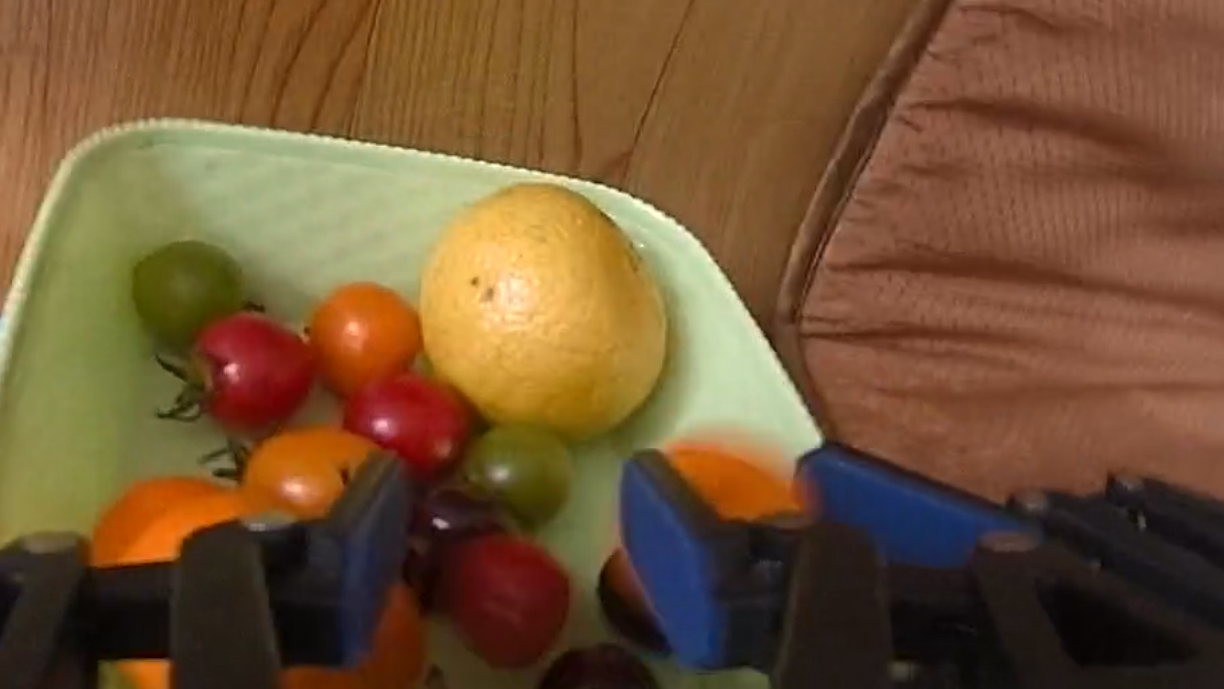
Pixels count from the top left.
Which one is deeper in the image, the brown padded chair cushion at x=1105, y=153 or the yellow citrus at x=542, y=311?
The brown padded chair cushion.
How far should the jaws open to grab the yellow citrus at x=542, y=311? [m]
0.07 meters.
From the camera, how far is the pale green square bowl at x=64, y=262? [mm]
205 millimeters.
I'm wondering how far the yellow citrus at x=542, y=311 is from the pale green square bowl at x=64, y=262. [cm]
11 centimeters.
